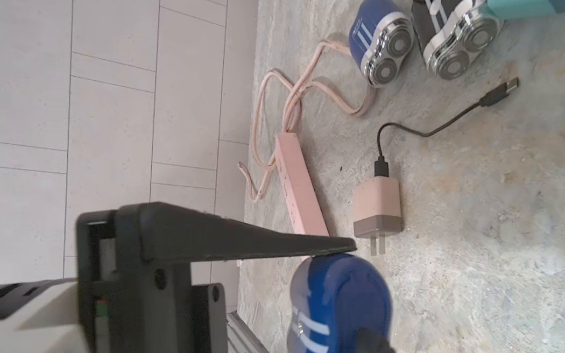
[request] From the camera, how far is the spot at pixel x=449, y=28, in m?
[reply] That's 0.230 metres.
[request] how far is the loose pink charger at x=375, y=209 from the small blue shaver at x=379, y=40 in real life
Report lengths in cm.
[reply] Best guess: 12.9 centimetres.
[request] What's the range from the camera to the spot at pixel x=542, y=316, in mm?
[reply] The depth is 177 millimetres.
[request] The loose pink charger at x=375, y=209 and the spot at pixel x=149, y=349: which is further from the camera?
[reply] That would be the loose pink charger at x=375, y=209.
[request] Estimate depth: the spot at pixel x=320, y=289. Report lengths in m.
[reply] Looks like 0.141 metres.
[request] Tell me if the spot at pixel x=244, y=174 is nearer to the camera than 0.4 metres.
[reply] No.
